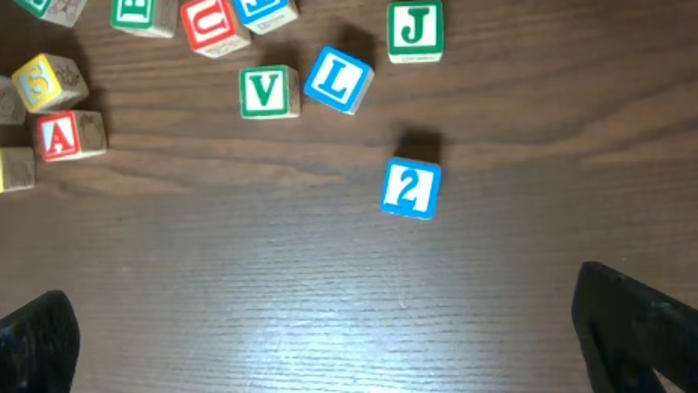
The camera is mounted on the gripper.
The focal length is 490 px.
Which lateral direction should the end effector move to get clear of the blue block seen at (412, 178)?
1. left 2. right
1
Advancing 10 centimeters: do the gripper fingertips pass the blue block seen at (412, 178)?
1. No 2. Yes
1
